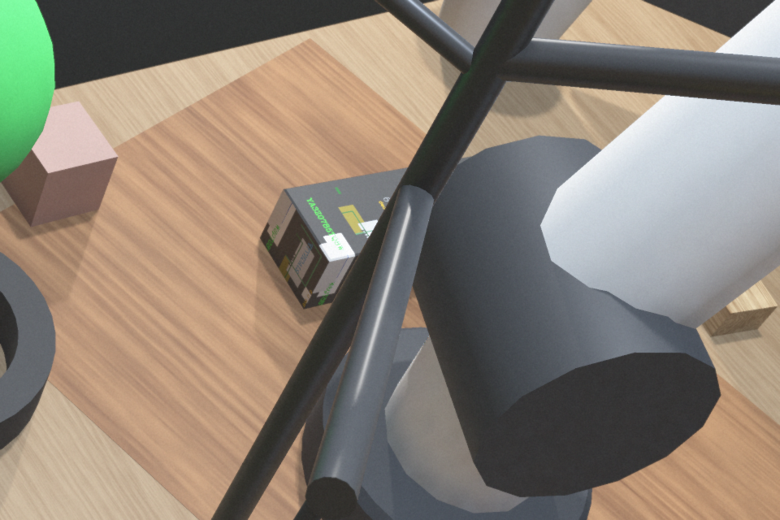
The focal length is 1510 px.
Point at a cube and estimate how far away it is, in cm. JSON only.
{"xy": [62, 168], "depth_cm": 66.2}
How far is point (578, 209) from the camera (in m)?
0.548
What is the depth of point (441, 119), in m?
0.324
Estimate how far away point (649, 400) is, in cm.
55.5
